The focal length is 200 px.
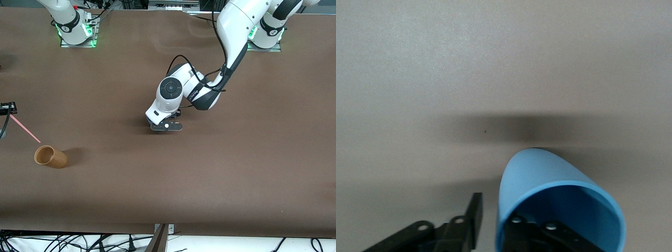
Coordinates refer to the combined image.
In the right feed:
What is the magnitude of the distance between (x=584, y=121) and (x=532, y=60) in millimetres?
85

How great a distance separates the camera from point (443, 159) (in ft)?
0.700

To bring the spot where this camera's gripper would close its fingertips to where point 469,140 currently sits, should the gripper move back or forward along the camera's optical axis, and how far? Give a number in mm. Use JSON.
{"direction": "forward", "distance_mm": 47}

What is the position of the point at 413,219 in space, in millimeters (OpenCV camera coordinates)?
(-104, 102, 226)

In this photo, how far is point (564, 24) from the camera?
0.192m

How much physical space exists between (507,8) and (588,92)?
11.4cm

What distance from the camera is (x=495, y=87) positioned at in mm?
201

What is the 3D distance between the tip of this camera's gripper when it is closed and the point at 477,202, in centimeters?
2.3

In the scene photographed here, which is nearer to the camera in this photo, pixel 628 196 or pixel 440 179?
pixel 440 179

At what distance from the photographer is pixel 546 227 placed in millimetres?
108

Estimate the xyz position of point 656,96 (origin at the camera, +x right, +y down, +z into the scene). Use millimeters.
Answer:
(164, -34, 219)

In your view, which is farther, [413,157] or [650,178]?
[650,178]

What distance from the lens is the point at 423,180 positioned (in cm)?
21.7

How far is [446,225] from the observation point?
12.3 cm

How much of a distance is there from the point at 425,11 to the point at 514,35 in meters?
0.082

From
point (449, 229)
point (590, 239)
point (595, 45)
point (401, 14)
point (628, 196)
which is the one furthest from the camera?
point (628, 196)

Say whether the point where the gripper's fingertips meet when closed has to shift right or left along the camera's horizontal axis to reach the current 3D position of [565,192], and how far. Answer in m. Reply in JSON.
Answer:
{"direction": "right", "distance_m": 0.069}

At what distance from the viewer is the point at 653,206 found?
0.254 metres

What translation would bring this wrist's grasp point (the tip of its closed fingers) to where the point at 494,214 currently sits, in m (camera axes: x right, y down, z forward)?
(-0.002, 0.037, 0.070)

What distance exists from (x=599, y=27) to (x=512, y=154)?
6.03 inches

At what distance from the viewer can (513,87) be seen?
7.97 inches

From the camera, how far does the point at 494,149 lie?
0.216m

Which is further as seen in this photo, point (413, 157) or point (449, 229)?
point (413, 157)

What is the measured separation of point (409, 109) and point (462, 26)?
9.3cm

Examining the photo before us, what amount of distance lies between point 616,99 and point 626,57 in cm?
4.3

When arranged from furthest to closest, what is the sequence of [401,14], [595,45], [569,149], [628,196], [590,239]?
[628,196], [569,149], [595,45], [401,14], [590,239]

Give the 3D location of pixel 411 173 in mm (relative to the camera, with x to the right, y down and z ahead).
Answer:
(-99, 47, 213)
